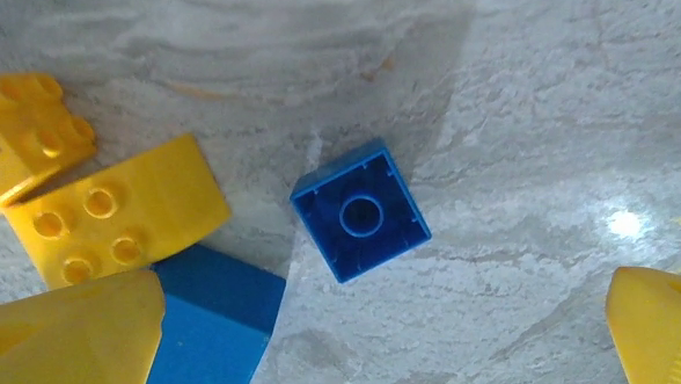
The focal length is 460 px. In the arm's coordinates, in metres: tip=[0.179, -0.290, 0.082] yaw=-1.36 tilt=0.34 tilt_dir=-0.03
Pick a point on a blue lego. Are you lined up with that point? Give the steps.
Blue lego: pixel (361, 216)
Spot straight below the gripper: (370, 225)
Error right in the picture ≈ -0.002 m
Error up in the picture ≈ 0.001 m
Picture right, in the arm's axes = (cos(yaw), sin(yaw)) = (cos(-1.36), sin(-1.36)) = (0.209, -0.978)
Picture up, in the arm's axes = (-sin(yaw), cos(yaw)) = (0.978, 0.209)
Move = error right × picture right + error up × picture up = -0.002 × (0.209, -0.978) + 0.001 × (0.978, 0.209) = (0.001, 0.002) m
Target = tip + move = (0.179, -0.290) + (0.001, 0.002) = (0.180, -0.288) m
Length of the move = √(0.001² + 0.002²) = 0.002 m
Lined up (within 0.02 m)? 0.002 < 0.02, so yes
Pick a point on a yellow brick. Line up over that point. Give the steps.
Yellow brick: pixel (137, 211)
Spot straight below the gripper: (370, 225)
Error right in the picture ≈ -0.068 m
Error up in the picture ≈ 0.005 m
Picture right, in the arm's axes = (cos(yaw), sin(yaw)) = (cos(-1.36), sin(-1.36)) = (0.209, -0.978)
Picture up, in the arm's axes = (-sin(yaw), cos(yaw)) = (0.978, 0.209)
Move = error right × picture right + error up × picture up = -0.068 × (0.209, -0.978) + 0.005 × (0.978, 0.209) = (-0.009, 0.068) m
Target = tip + move = (0.179, -0.290) + (-0.009, 0.068) = (0.170, -0.222) m
Length of the move = √((-0.009)² + 0.068²) = 0.069 m
Lined up before the move (within 0.02 m)? 0.069 ≥ 0.02, so no
